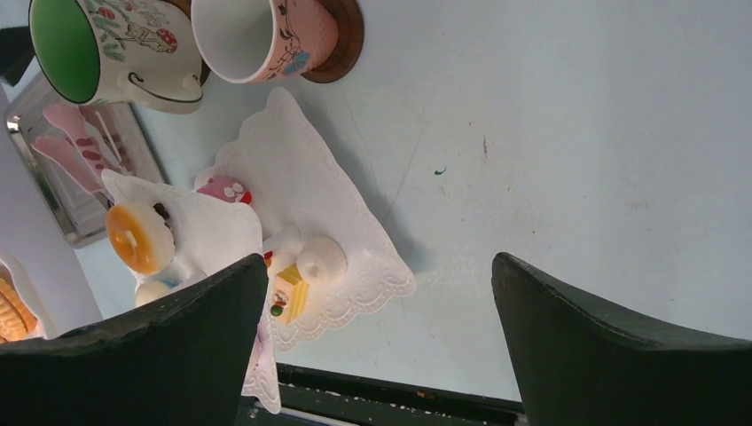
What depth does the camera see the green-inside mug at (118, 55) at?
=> The depth is 33.9 centimeters.
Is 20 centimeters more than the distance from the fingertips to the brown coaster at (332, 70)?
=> Nope
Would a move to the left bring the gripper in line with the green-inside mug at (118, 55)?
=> Yep
